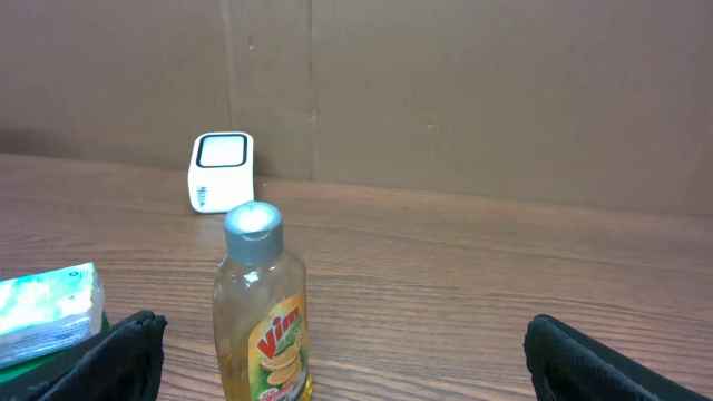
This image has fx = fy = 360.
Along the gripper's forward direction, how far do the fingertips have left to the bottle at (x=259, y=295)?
~86 mm
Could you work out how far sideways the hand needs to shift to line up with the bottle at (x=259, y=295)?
left by 52 mm
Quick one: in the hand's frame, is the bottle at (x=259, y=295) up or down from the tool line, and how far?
down by 59 mm
